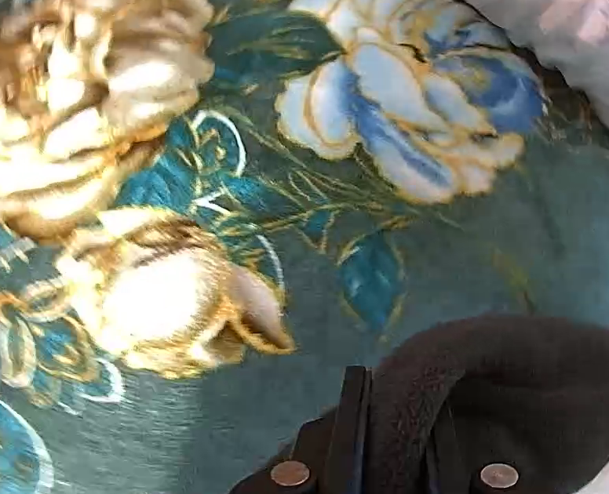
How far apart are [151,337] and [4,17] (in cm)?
31.3

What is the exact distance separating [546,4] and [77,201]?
349mm

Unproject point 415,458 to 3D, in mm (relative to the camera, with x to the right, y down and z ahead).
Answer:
(21, 42, 87)

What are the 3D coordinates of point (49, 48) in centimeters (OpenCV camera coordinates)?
(-19.2, -14.2, 29.5)

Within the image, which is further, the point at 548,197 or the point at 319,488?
the point at 548,197

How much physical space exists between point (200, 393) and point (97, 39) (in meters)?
0.248

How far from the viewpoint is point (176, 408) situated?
0.691 ft

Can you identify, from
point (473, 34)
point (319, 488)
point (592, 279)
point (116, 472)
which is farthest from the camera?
point (473, 34)

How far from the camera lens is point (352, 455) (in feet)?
0.268

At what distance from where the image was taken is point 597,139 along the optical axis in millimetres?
302

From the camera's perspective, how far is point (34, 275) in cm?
23.3

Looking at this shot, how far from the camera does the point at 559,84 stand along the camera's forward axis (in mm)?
316

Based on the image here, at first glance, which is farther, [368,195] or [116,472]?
[368,195]

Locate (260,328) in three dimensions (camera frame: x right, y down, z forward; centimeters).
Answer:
(-2.2, 3.9, 22.9)

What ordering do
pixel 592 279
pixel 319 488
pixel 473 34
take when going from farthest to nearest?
pixel 473 34 → pixel 592 279 → pixel 319 488

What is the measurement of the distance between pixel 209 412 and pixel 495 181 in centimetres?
21.1

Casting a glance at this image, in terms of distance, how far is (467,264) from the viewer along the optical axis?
0.254 meters

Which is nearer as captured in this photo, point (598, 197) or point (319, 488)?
point (319, 488)

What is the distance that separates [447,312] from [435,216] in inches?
2.20

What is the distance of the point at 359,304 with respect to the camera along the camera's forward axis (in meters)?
0.238

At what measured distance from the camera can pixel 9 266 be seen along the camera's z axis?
0.771 feet

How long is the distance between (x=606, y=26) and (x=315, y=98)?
235 millimetres

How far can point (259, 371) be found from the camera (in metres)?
0.221
